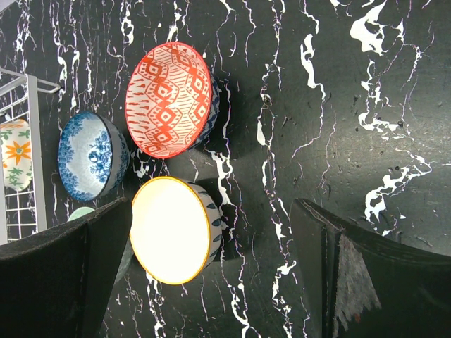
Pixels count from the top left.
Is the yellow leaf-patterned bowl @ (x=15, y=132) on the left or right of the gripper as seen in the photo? left
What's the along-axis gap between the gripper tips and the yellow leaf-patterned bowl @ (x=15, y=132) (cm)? 25 cm
